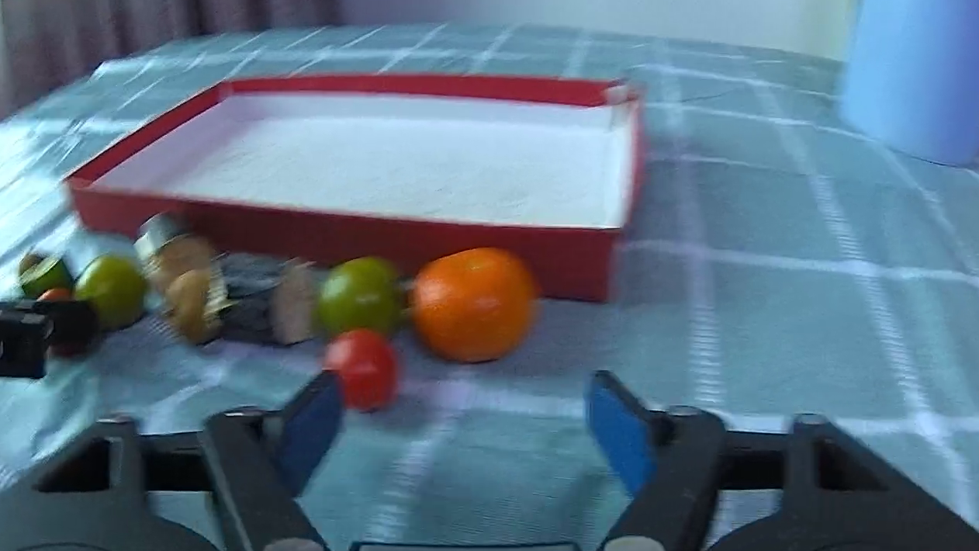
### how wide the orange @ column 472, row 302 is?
around 44 mm

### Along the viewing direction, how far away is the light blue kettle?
around 341 mm

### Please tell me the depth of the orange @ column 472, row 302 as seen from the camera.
around 200 mm

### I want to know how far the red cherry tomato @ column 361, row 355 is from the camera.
around 185 mm

